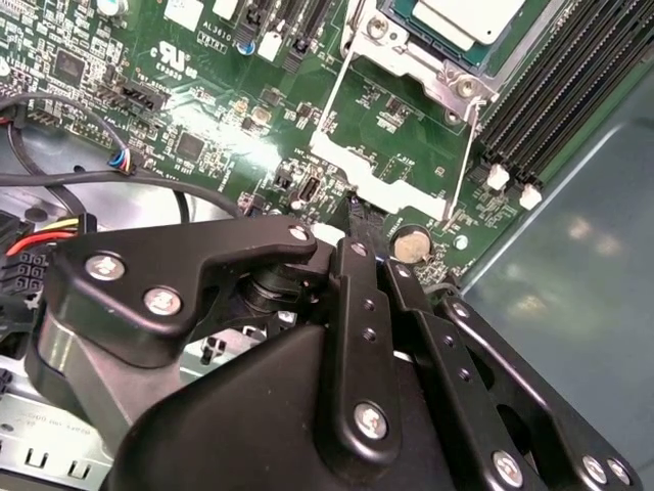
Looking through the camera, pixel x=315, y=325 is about 0.091 meters away.
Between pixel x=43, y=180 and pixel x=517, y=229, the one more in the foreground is pixel x=43, y=180.
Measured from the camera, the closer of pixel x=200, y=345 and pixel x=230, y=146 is pixel x=200, y=345.
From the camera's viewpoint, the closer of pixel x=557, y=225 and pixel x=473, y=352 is pixel x=473, y=352.
